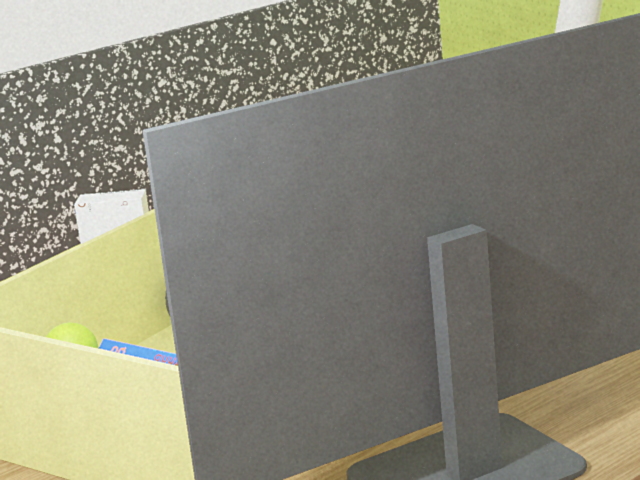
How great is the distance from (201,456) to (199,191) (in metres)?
0.261

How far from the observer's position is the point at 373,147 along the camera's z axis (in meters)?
1.405

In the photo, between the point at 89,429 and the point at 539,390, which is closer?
the point at 89,429

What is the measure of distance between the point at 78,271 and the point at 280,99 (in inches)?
24.64

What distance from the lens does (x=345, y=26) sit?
2.743m

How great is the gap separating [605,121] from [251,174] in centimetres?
41.8

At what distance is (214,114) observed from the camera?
1.314 metres

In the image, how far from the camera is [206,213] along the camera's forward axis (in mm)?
1333

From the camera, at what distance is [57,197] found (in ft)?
7.886

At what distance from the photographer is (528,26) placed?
540.3cm

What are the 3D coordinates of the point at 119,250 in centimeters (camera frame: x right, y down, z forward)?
(-26.6, 1.4, 193.7)

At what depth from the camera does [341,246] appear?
4.642 ft

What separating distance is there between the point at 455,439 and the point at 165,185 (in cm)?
43.3

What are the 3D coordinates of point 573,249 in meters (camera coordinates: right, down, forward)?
(0.272, 0.010, 1.563)

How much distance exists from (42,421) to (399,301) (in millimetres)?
452

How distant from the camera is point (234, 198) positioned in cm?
134.3

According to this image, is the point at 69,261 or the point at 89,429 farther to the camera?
the point at 69,261

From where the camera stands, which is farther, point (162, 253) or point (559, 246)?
point (559, 246)

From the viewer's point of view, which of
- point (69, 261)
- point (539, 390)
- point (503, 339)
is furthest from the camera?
point (69, 261)

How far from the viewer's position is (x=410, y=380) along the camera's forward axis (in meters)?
1.497

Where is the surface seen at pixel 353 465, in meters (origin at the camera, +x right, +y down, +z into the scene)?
(0.037, 0.246, 1.593)

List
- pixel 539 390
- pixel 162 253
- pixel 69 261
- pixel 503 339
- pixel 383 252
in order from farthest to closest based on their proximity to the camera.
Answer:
pixel 69 261, pixel 539 390, pixel 503 339, pixel 383 252, pixel 162 253

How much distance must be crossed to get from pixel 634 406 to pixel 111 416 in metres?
0.596
